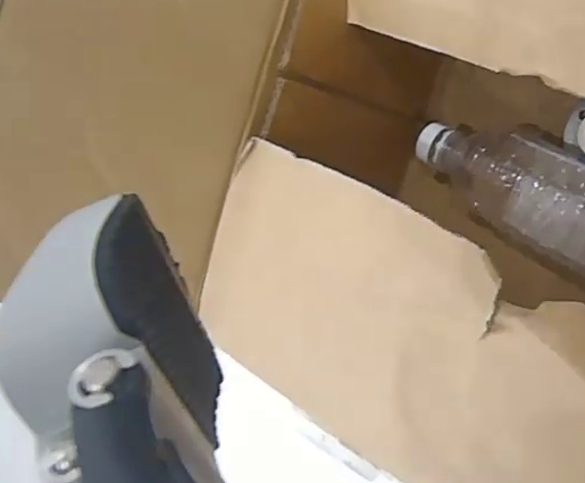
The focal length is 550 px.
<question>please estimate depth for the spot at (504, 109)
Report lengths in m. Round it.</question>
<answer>0.36 metres</answer>
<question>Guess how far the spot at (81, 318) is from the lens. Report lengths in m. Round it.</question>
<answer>0.10 metres</answer>
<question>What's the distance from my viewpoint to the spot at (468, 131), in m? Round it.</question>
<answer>0.37 metres</answer>
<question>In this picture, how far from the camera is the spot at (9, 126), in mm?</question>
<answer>290 millimetres</answer>
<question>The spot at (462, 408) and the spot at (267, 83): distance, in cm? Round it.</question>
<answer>20 centimetres</answer>
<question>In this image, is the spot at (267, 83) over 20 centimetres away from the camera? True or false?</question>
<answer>True</answer>
